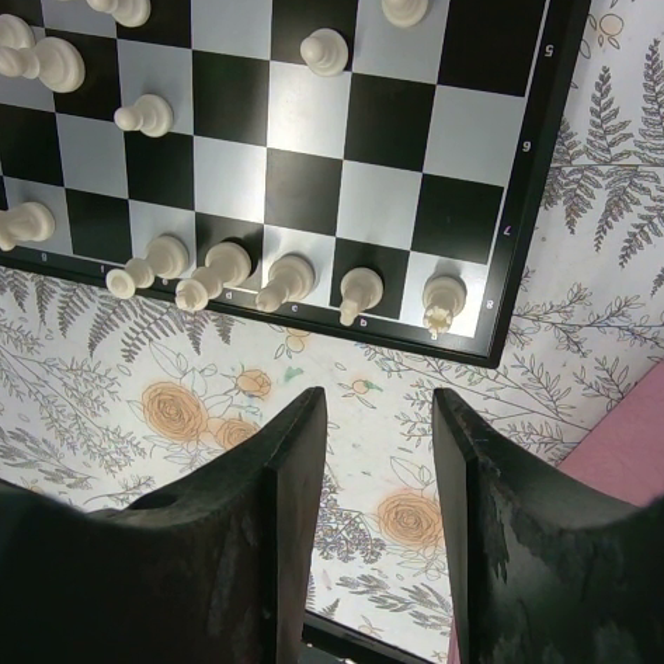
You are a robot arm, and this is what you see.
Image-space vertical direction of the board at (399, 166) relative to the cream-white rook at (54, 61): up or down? down
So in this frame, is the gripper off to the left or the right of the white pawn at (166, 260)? right
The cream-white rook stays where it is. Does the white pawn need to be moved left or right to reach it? left
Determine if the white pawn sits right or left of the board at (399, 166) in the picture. left
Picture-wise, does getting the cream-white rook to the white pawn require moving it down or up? down
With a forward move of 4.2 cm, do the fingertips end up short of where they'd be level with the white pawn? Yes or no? Yes
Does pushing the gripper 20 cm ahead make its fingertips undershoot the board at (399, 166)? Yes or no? No
